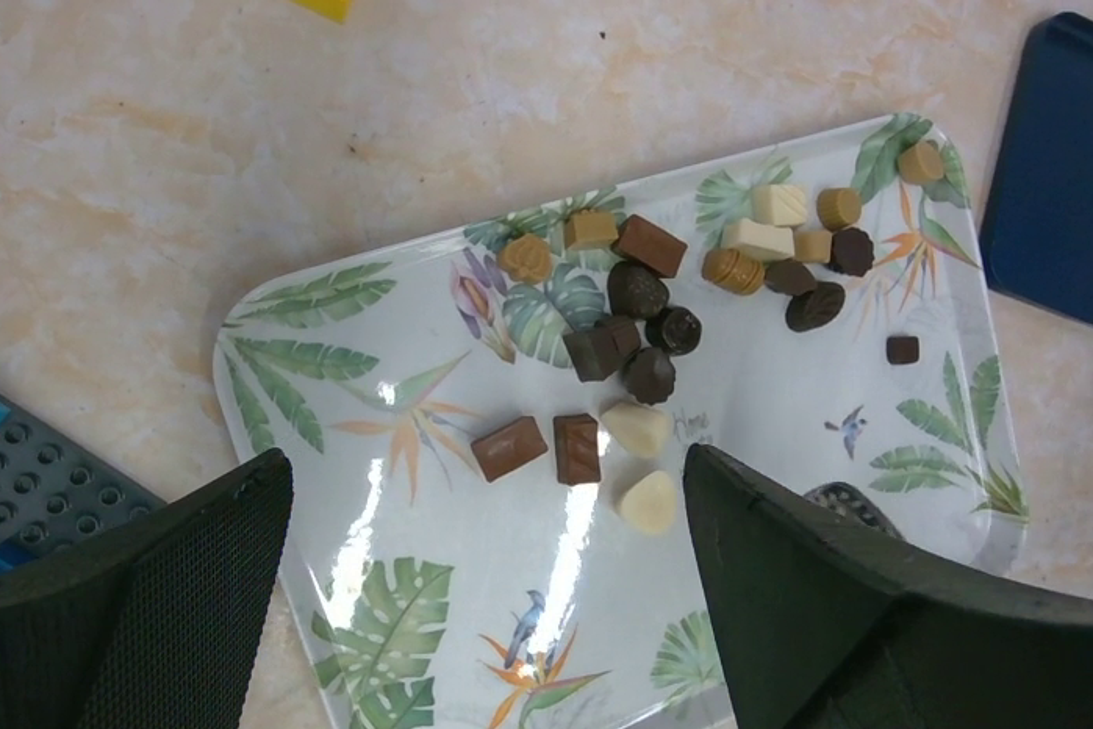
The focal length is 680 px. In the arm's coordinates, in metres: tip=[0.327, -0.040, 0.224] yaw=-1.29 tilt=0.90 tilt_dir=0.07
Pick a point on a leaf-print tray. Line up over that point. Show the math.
Leaf-print tray: pixel (502, 618)
Going straight down, the gripper lands at: (385, 416)
Error right in the picture ≈ 0.063 m
Error up in the picture ≈ -0.109 m
Picture right, in the arm's axes = (cos(yaw), sin(yaw)) = (cos(-1.29), sin(-1.29)) = (0.277, -0.961)
Picture up, in the arm's axes = (-sin(yaw), cos(yaw)) = (0.961, 0.277)
Move = error right * picture right + error up * picture up = 0.063 * (0.277, -0.961) + (-0.109) * (0.961, 0.277) = (-0.087, -0.091) m
Target = tip + move = (0.327, -0.040) + (-0.087, -0.091) = (0.240, -0.131) m
Distance to move = sqrt((-0.087)^2 + (-0.091)^2) = 0.126 m
Lined up before the move (within 0.02 m)? 0.126 >= 0.02, so no
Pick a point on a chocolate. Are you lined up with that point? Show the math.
Chocolate: pixel (507, 446)
Going straight down, the gripper lands at: (385, 416)
Error right in the picture ≈ 0.058 m
Error up in the picture ≈ -0.015 m
Picture right, in the arm's axes = (cos(yaw), sin(yaw)) = (cos(-1.29), sin(-1.29)) = (0.277, -0.961)
Picture up, in the arm's axes = (-sin(yaw), cos(yaw)) = (0.961, 0.277)
Move = error right * picture right + error up * picture up = 0.058 * (0.277, -0.961) + (-0.015) * (0.961, 0.277) = (0.002, -0.060) m
Target = tip + move = (0.327, -0.040) + (0.002, -0.060) = (0.329, -0.100) m
Distance to move = sqrt(0.002^2 + (-0.060)^2) = 0.060 m
Lined up (within 0.02 m)? 0.060 >= 0.02, so no
